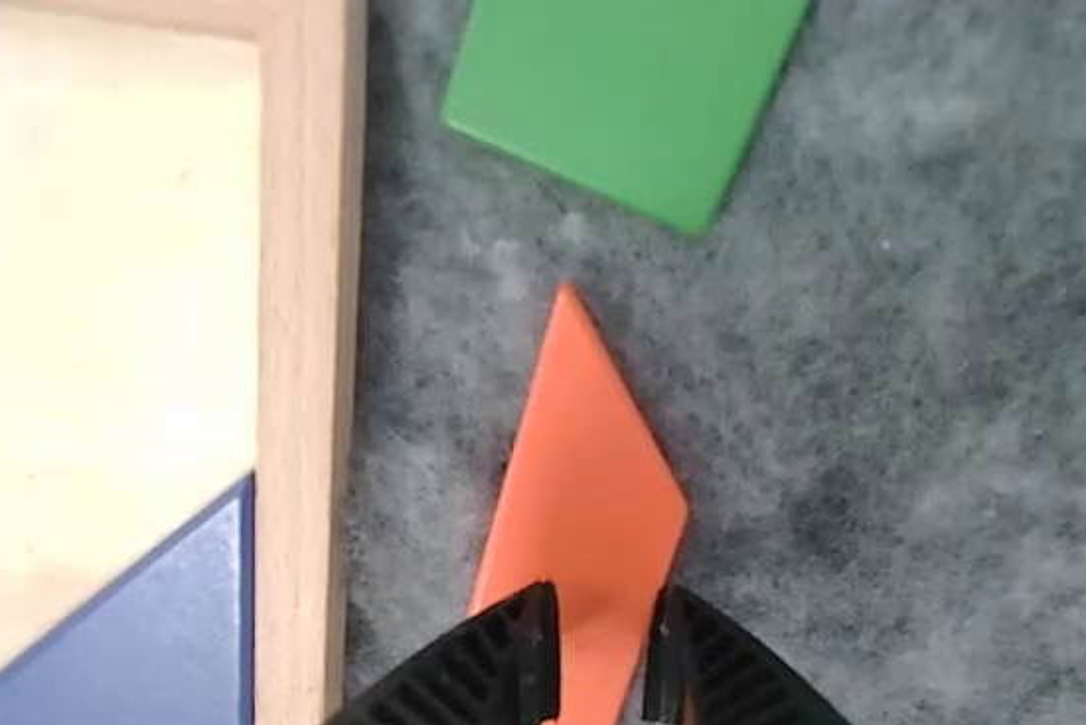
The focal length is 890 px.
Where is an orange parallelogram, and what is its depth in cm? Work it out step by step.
Position in the image: (591, 492)
Edges: (494, 516), (670, 567)
Apparent size = √((670 - 494)² + (567 - 516)²) = 183 px
Real size ≈ 2.6 cm
Depth = focal length · real size / apparent size = 890 · 2.6 / 183 = 12.6 cm
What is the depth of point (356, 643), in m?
0.143
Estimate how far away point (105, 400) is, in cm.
12.8
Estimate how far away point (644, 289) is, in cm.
12.3
